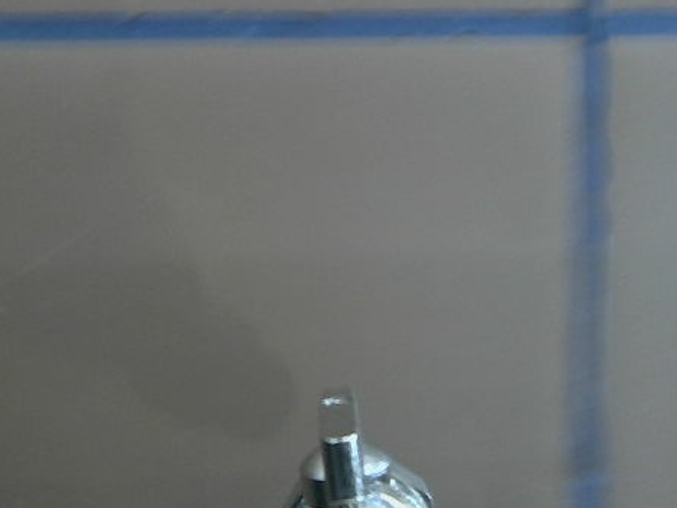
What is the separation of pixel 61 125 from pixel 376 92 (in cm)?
11.8

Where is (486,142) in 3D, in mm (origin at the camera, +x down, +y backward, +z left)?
(-43, -267, -56)

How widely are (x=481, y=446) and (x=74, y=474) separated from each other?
15.4 centimetres

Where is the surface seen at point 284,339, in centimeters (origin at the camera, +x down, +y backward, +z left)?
(3.3, -26.7, 2.1)

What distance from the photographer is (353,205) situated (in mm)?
266

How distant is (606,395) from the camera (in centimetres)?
27.7

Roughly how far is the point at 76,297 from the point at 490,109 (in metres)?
0.17

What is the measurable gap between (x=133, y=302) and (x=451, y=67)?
0.15 m

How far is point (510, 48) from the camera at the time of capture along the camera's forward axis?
0.877ft

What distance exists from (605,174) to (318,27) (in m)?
0.12

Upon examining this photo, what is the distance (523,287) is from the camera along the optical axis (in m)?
0.27

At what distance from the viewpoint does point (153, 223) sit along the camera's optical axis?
260 mm

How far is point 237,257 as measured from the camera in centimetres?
26.3

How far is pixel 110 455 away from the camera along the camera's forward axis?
263 mm

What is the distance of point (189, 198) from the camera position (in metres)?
0.26

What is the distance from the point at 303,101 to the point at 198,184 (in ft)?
0.17

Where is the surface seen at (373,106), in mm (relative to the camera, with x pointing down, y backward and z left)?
(-56, -265, -13)

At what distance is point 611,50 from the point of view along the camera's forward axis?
272 millimetres
